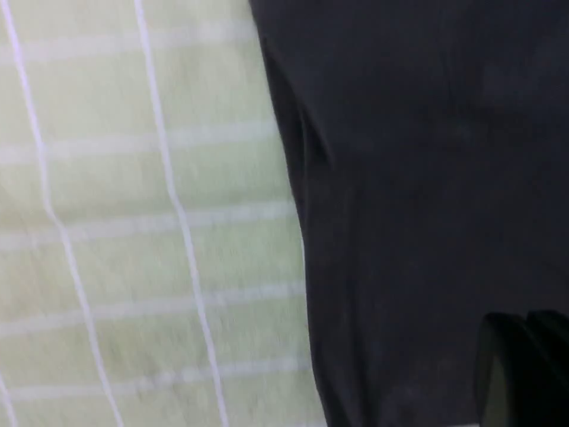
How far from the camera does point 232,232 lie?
22.0cm

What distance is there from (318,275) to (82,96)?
115 millimetres

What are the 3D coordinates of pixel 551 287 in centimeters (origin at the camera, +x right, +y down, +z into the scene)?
(11.5, 3.2, 22.6)

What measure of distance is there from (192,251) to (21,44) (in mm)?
98

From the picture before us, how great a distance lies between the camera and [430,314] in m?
0.231

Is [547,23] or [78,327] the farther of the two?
[78,327]

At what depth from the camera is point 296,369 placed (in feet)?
0.787

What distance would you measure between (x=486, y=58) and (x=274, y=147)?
0.086 meters

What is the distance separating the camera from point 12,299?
0.229 m

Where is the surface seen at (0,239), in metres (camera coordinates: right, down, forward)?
(-0.113, 0.011, 0.221)

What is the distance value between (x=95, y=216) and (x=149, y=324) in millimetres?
51

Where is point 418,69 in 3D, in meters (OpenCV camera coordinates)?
(0.050, -0.054, 0.199)

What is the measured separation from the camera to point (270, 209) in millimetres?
217

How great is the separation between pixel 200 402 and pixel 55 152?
0.409ft

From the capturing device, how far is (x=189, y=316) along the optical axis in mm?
232

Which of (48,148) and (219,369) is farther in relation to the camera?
(219,369)

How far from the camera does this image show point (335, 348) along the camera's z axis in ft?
0.776

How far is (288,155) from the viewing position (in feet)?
0.688

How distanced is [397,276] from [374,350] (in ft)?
0.122

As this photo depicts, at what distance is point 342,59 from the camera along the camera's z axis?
0.652 feet

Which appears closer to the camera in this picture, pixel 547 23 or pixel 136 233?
pixel 547 23
